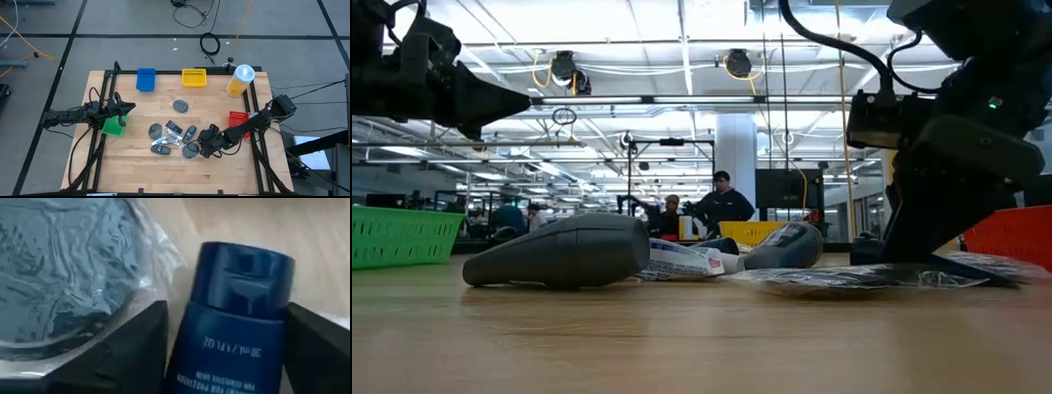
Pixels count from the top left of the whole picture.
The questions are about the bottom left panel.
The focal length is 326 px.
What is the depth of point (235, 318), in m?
0.08
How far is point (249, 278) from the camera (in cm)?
8.5
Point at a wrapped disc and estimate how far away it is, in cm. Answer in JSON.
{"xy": [8, 240], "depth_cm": 10.5}
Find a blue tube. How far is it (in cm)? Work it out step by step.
Pixel: (224, 341)
Opposite edges: (177, 337), (283, 348)
Apparent size = √((283 − 177)² + (348 − 337)²) = 107 px
Physical size ≈ 2.9 cm
Depth = focal length × physical size ÷ apparent size = 326 × 2.9 ÷ 107 = 8.8 cm
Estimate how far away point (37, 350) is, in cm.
10.0
